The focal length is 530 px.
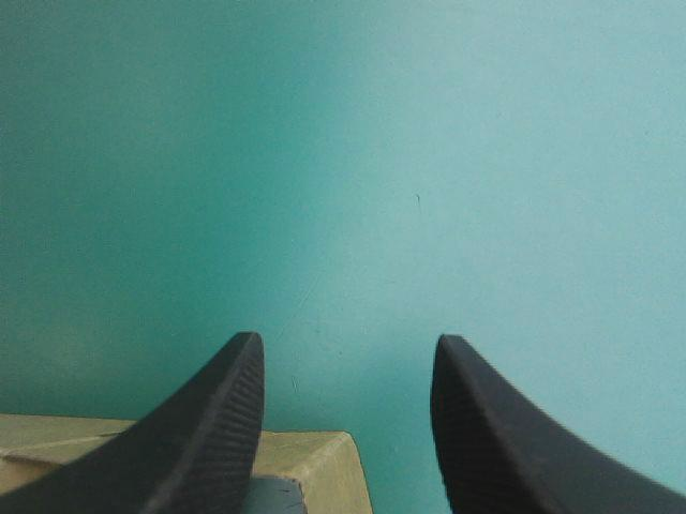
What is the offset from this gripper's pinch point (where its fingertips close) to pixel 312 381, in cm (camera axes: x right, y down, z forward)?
(-2.1, 6.9, 23.5)

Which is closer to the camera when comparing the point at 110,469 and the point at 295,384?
the point at 110,469

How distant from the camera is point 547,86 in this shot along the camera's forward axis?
0.391 m

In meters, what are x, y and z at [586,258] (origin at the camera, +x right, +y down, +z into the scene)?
(0.165, 0.018, 0.360)

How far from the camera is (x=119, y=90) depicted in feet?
1.414

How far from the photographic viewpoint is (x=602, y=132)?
14.92 inches

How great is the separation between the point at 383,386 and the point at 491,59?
0.251 meters

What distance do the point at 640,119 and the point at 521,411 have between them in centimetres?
36.1

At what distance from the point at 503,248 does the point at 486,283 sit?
0.027m

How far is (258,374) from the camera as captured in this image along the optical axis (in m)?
0.114

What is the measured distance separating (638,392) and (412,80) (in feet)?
0.860

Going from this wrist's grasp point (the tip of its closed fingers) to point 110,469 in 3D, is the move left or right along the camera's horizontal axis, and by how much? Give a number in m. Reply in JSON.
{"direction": "left", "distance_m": 0.031}

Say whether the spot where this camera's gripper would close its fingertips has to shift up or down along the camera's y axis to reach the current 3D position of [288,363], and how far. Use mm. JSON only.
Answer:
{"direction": "down", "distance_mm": 58}

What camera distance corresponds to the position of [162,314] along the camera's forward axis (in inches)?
15.01

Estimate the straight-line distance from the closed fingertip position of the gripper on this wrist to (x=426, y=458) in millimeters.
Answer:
248

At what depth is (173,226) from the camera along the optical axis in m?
0.398

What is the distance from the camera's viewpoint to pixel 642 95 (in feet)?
1.254

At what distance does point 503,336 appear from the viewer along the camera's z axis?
0.352m

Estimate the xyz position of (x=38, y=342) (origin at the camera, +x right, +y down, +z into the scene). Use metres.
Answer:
(-0.218, 0.079, 0.384)

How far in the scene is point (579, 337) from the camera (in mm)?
347

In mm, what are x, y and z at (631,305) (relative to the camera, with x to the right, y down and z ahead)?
(190, 48, 350)

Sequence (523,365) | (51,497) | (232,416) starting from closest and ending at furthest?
1. (51,497)
2. (232,416)
3. (523,365)

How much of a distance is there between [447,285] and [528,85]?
0.161 m

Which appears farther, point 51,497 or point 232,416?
point 232,416

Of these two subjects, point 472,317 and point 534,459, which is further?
point 472,317

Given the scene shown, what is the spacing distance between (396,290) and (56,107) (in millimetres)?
311

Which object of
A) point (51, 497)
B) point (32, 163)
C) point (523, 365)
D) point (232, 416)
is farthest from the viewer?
point (32, 163)
